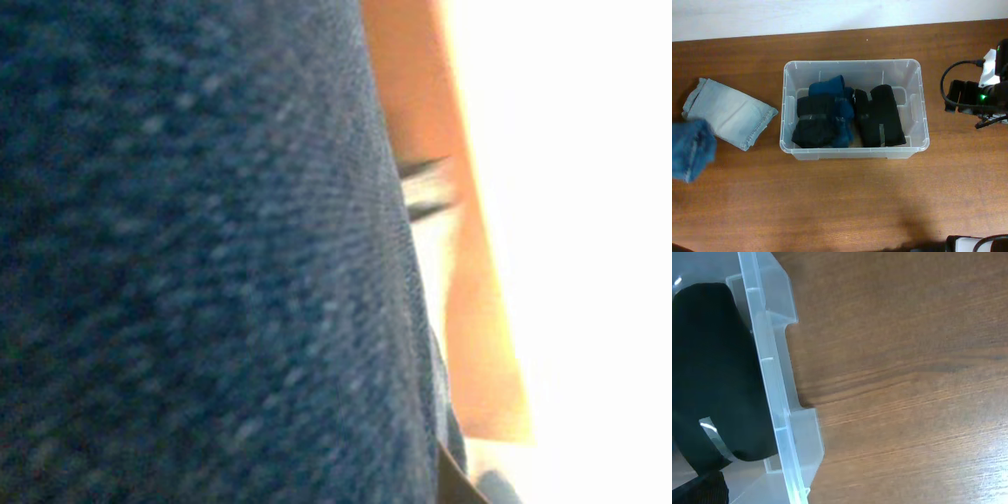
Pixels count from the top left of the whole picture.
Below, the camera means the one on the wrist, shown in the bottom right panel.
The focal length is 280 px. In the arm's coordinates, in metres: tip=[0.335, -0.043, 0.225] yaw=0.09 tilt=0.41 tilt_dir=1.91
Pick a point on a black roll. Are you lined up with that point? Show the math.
Black roll: pixel (715, 375)
Where the gripper would land: (883, 406)
Error right in the picture ≈ -0.157 m
Error up in the picture ≈ 0.034 m
Picture right, in the arm's axes = (cos(yaw), sin(yaw)) = (cos(0.09), sin(0.09)) = (0.996, 0.090)
Picture up, in the arm's axes = (-sin(yaw), cos(yaw)) = (-0.090, 0.996)
Move = error right × picture right + error up × picture up = -0.157 × (0.996, 0.090) + 0.034 × (-0.090, 0.996) = (-0.159, 0.020) m
Target = tip + move = (0.335, -0.043) + (-0.159, 0.020) = (0.176, -0.023) m
Length of the move = √((-0.159)² + 0.020²) = 0.160 m
Lined up (within 0.02 m)? 0.160 ≥ 0.02, so no
